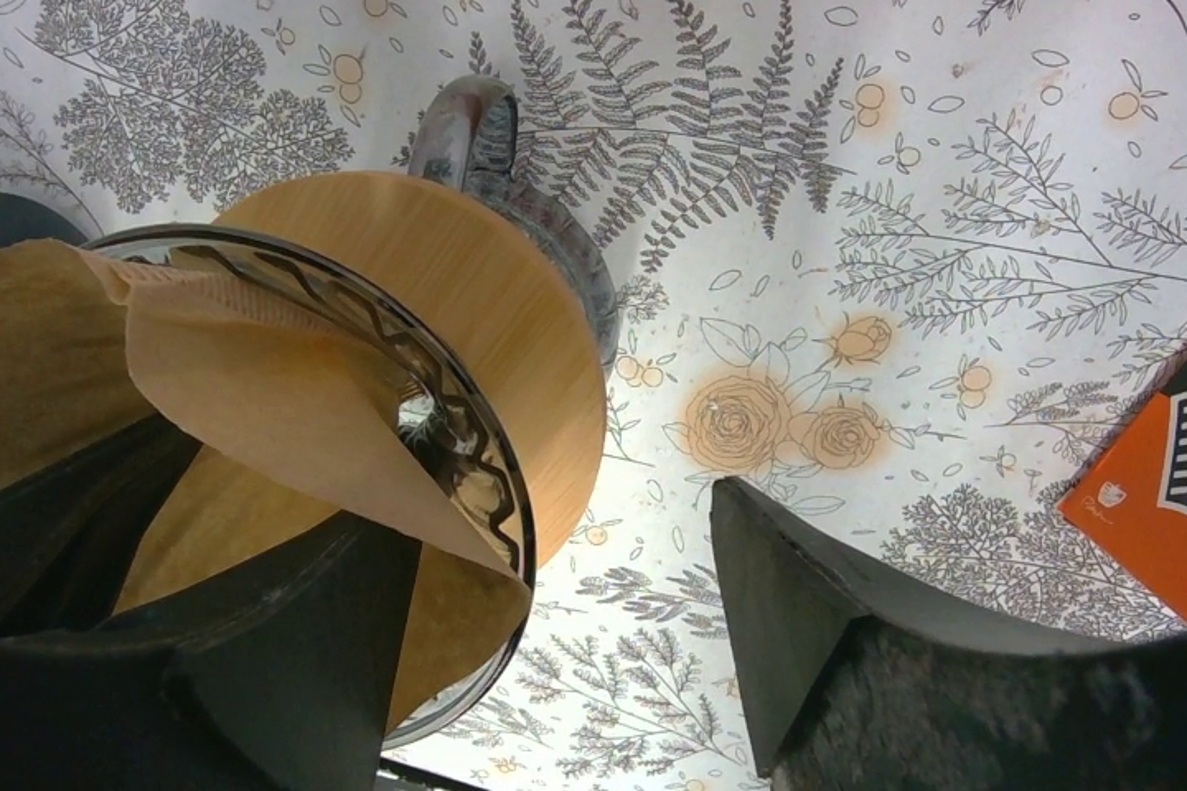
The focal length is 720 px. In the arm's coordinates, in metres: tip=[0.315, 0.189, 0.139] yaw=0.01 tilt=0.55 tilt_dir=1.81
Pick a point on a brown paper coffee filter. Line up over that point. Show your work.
Brown paper coffee filter: pixel (0, 416)
Where the gripper would land: (565, 491)
Gap right in the image ~ -0.093 m
Gap up in the image ~ 0.025 m
Image right, in the arm's axes = (cos(yaw), sin(yaw)) = (cos(0.01), sin(0.01)) = (1.000, 0.010)
Image up, in the arm's axes = (-sin(yaw), cos(yaw)) = (-0.010, 1.000)
Move = gap right * image right + gap up * image up = -0.093 * (1.000, 0.010) + 0.025 * (-0.010, 1.000) = (-0.093, 0.024) m
Target = tip + move = (0.315, 0.189) + (-0.093, 0.024) = (0.222, 0.213) m
Distance to move = sqrt((-0.093)**2 + 0.024**2) = 0.096 m
Lined up already (within 0.02 m)? 0.096 >= 0.02, so no
